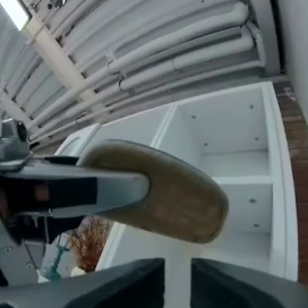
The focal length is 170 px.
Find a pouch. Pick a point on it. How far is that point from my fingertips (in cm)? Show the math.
Where the fingertips would meet: pixel (165, 251), depth ≈ 10.7 cm
Pouch: pixel (164, 189), depth ≈ 14.3 cm
Forward = object depth − fingertip depth = 14.3 − 10.7 = 3.6 cm
Right of the fingertips ≈ -0.2 cm
Down from the fingertips ≈ -3.8 cm
Distance = √(forward² + right² + down²) = √(3.6² + (-0.2)² + (-3.8)²) = 5.2 cm
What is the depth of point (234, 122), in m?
0.518
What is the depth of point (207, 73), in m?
1.022
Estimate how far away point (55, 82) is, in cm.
177.2
